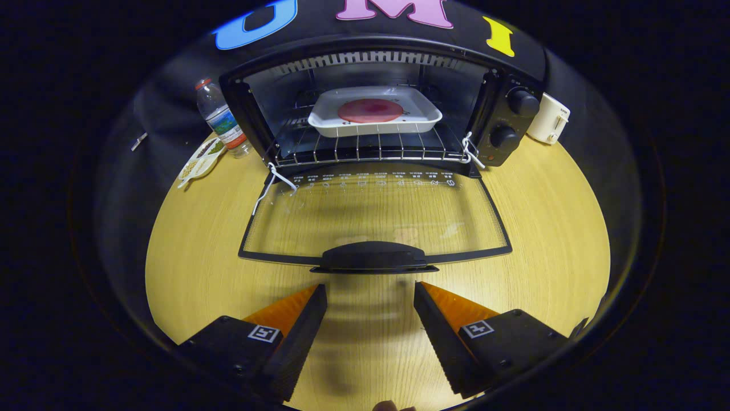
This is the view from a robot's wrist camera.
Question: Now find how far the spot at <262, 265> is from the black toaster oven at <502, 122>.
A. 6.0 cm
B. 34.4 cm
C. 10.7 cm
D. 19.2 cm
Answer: B.

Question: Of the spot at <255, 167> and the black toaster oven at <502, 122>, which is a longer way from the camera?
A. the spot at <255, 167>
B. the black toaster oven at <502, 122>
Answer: A.

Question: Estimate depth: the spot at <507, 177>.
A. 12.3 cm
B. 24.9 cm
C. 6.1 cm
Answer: B.

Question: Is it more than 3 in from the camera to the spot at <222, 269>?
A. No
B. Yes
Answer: B.

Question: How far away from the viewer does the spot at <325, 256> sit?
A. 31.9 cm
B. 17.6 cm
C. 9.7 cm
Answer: B.

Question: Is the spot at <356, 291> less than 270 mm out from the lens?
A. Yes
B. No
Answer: A.

